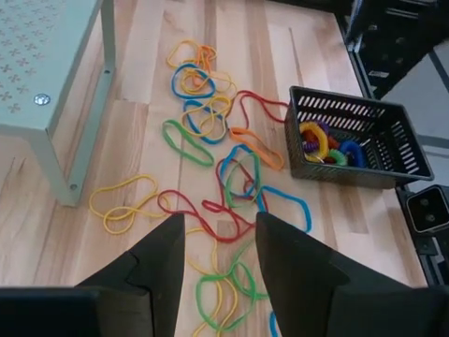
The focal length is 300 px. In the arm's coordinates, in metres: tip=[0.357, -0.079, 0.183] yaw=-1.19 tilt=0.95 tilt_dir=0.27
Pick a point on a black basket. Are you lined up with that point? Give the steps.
Black basket: pixel (369, 122)
Spot straight below the gripper: (175, 313)
Gap right in the picture ~ 0.246 m
Gap up in the picture ~ 0.231 m
Picture right, in the arm's axes = (cos(yaw), sin(yaw)) = (cos(-1.19), sin(-1.19)) = (0.372, -0.928)
Picture up, in the arm's axes = (-sin(yaw), cos(yaw)) = (0.928, 0.372)
Move = gap right * picture right + gap up * picture up = 0.246 * (0.372, -0.928) + 0.231 * (0.928, 0.372) = (0.306, -0.142) m
Goal = tip + move = (0.357, -0.079) + (0.306, -0.142) = (0.663, -0.221) m
Length of the move = sqrt(0.306**2 + (-0.142)**2) = 0.337 m
Lined up (within 0.02 m)? 0.337 >= 0.02, so no
